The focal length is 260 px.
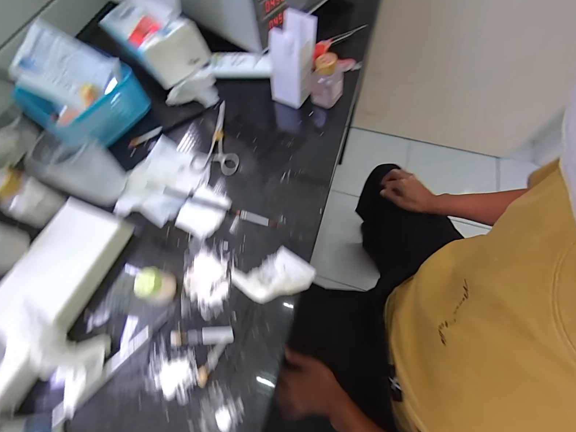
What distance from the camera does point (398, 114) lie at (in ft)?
4.083

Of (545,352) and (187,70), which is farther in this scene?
(187,70)

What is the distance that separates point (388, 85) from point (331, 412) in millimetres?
1179

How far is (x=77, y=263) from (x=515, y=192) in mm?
688

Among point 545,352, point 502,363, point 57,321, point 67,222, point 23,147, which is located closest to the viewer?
point 545,352

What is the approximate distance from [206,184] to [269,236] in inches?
4.76

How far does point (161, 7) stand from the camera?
40.4 centimetres

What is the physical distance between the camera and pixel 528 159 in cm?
125.8

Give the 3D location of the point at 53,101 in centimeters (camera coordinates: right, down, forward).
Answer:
(-35.2, -17.1, 39.2)

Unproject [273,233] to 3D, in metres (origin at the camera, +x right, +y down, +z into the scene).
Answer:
(-0.019, 0.022, 0.341)

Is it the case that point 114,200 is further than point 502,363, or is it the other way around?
point 114,200

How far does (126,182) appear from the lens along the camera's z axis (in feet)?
1.216

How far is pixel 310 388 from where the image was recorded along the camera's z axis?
0.479 m

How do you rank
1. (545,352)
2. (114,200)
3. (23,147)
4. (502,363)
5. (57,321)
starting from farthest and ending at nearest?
(23,147) → (114,200) → (57,321) → (502,363) → (545,352)

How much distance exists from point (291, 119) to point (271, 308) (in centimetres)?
31.2

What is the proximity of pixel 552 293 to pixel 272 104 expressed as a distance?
1.406 ft

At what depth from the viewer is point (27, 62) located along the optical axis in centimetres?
36.9

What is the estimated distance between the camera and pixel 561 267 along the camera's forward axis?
17.5 centimetres

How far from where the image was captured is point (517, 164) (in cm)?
128.3

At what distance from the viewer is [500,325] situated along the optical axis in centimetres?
19.5

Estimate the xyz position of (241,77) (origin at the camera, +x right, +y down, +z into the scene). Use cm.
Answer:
(-8.5, -25.3, 48.1)

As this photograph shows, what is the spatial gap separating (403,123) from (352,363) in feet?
3.782
